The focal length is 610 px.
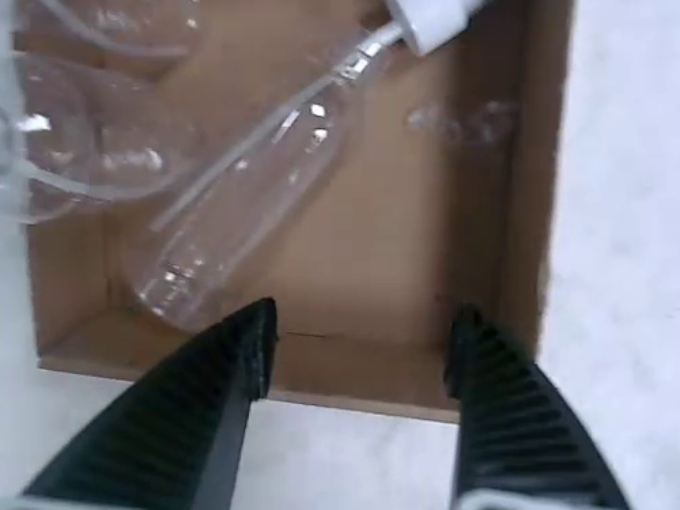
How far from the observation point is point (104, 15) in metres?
0.214

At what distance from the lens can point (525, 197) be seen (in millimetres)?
193

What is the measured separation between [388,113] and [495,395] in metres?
0.133

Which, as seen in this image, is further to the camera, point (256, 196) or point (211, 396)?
point (256, 196)

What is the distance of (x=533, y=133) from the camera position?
188mm

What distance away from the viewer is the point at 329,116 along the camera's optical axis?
0.219 meters

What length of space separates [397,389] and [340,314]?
4.6 centimetres

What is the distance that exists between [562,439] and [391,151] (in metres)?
0.140

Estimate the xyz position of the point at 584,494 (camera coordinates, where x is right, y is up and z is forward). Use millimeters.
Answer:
(33, -33, 85)

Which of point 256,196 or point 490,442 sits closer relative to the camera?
point 490,442

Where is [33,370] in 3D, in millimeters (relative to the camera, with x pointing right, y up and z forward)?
(-127, -48, 251)

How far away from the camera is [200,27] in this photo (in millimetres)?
219

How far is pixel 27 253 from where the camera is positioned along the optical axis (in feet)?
0.654

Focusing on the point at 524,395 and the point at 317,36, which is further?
the point at 317,36

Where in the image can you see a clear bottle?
(248, 210)

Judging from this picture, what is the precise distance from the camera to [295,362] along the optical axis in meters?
0.210

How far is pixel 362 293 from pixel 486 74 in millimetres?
88

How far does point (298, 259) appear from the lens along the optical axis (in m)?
0.229
